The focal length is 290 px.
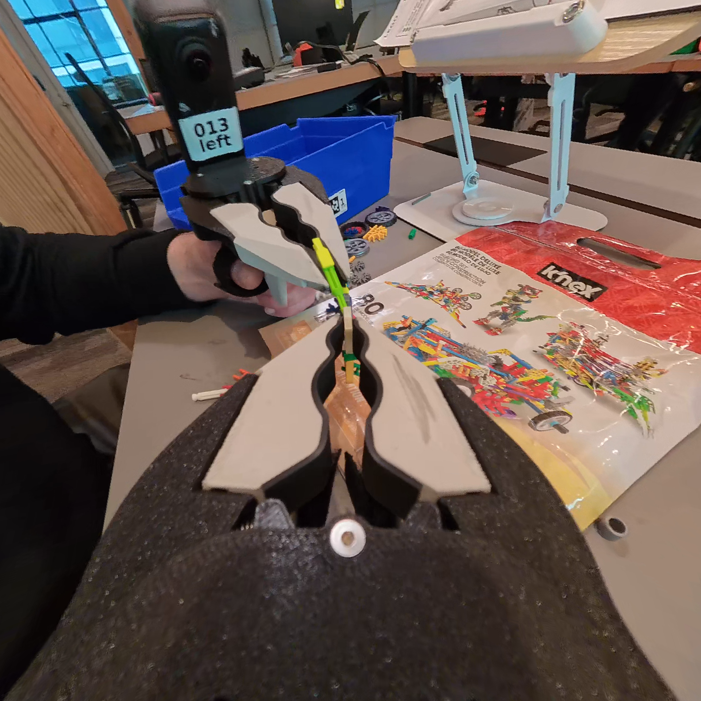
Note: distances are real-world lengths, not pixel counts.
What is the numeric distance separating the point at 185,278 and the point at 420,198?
0.350m

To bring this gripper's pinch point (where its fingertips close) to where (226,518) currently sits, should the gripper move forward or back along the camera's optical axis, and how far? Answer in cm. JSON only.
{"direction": "back", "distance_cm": 9.5}

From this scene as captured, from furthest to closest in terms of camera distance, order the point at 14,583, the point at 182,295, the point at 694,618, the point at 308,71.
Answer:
the point at 308,71 > the point at 182,295 > the point at 14,583 > the point at 694,618

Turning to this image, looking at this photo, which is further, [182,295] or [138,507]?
[182,295]

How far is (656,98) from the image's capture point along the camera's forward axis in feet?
4.650

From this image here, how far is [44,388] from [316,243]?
1.877 metres

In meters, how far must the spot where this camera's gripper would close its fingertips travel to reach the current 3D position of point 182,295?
0.252

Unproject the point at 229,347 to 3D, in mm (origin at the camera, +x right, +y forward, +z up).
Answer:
(-118, 286, 3)

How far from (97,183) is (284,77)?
60.9 cm

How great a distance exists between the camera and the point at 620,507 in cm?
15.2

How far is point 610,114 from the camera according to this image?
239.5 centimetres

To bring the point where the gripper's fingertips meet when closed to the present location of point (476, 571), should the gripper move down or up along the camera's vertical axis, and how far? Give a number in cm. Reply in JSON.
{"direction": "down", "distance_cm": 5.1}

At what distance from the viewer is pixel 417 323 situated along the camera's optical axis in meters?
0.267

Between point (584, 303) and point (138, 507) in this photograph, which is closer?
point (138, 507)

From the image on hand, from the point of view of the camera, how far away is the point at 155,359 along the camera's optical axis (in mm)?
289

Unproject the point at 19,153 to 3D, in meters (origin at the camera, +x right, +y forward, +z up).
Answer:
(-0.630, 0.560, 0.375)

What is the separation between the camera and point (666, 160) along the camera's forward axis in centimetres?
42.3

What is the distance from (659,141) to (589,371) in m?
2.098

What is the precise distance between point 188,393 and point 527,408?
26.1cm

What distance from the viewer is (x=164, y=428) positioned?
231 millimetres

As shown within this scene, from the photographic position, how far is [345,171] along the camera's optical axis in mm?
395

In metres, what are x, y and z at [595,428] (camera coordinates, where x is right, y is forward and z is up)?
(0.143, 0.171, -0.046)

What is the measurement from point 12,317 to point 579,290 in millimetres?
517

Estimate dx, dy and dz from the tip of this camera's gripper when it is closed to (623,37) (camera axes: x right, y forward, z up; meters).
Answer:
(0.170, 0.032, 0.181)

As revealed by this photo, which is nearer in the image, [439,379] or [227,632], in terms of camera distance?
[227,632]

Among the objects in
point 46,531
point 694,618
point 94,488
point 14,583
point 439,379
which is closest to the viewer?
point 439,379

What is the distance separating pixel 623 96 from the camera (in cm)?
129.7
